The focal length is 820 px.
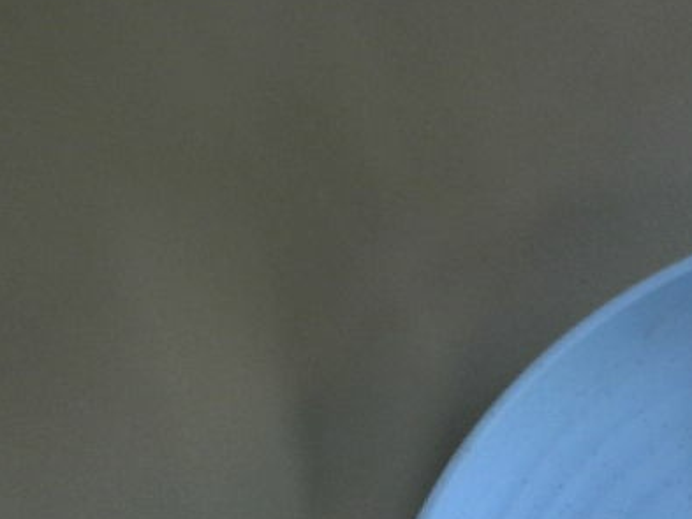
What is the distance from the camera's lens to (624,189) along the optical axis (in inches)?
7.43

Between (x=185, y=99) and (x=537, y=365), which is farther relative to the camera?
(x=185, y=99)

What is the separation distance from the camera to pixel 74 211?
0.19 metres

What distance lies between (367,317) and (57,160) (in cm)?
8.0

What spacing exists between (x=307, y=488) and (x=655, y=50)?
0.426ft

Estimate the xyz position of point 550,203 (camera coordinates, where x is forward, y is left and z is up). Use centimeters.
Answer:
(18.9, -4.7, 1.3)

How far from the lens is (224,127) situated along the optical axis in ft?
0.63

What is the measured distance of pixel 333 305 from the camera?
0.19 metres

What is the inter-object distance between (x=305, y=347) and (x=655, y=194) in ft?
0.29

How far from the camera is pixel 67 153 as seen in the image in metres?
0.19

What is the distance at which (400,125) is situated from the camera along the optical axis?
0.19 meters

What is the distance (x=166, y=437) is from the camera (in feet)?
0.62

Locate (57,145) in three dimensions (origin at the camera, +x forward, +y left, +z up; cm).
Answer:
(19.2, 6.6, 2.6)

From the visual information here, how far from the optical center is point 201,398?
0.19 metres

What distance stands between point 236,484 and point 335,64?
100 mm

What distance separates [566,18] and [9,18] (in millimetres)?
128

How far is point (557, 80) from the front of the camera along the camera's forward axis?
7.47 inches

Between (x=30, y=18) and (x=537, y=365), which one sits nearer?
(x=537, y=365)

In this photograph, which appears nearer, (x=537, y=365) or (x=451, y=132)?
(x=537, y=365)

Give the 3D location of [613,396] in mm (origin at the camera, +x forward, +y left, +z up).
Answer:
(177, -59, -30)

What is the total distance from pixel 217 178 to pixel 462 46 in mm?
64
